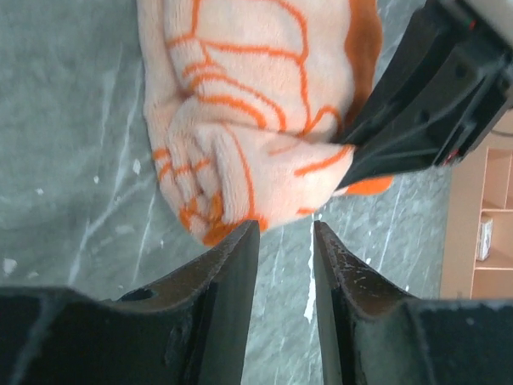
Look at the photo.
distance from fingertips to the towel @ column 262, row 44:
4.2 inches
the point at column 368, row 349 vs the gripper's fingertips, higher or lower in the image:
lower
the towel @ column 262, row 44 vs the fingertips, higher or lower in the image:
higher
